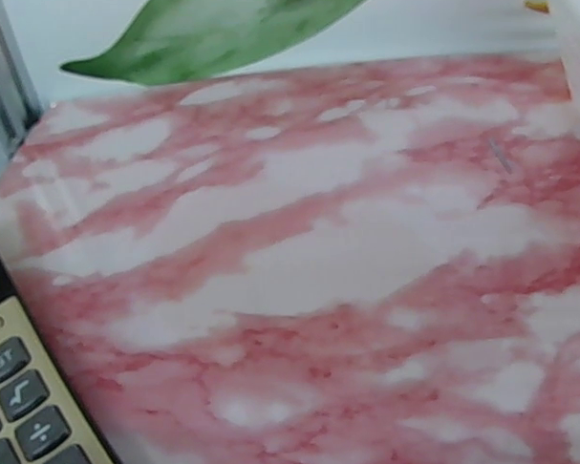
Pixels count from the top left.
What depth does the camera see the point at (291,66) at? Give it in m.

Looks like 0.444 metres.

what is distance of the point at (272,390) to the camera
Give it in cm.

Around 22.1 centimetres.

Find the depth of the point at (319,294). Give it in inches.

The point at (319,294) sits about 9.9 inches away.

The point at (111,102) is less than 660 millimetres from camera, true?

Yes

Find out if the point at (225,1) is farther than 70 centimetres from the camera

No

